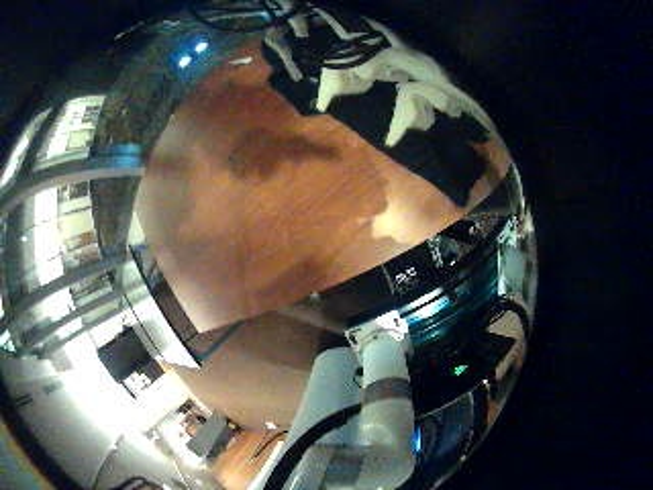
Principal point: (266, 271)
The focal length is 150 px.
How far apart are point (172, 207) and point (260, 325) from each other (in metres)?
1.28

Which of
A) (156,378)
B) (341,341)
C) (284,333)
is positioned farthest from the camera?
(156,378)

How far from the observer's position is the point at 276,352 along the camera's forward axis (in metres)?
1.45

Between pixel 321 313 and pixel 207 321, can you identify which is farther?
pixel 321 313

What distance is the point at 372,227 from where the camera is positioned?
0.19 m

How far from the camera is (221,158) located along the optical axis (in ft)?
0.86

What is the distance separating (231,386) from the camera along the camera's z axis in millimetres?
2304

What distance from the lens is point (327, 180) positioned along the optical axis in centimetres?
20.1

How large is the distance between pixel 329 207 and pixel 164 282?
2271 millimetres

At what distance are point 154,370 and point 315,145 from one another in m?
6.68

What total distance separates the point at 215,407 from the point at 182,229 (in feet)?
18.12

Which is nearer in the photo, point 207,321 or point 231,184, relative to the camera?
point 231,184

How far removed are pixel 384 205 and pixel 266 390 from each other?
8.078ft

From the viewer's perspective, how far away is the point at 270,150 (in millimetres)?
219

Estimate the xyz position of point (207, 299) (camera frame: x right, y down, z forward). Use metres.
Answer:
(-0.170, 0.079, 0.424)

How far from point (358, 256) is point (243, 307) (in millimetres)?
272

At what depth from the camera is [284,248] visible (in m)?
0.27

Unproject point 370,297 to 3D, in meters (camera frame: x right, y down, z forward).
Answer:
(0.681, 0.164, 0.865)

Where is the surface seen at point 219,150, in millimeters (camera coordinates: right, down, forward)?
(-96, -254, 257)

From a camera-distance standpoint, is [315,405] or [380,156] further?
[315,405]

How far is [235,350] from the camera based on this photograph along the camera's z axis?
1.76 m

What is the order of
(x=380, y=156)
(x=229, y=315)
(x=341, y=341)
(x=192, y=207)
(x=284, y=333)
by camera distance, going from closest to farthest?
(x=380, y=156), (x=192, y=207), (x=229, y=315), (x=341, y=341), (x=284, y=333)

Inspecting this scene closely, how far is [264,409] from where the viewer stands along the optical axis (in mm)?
2139
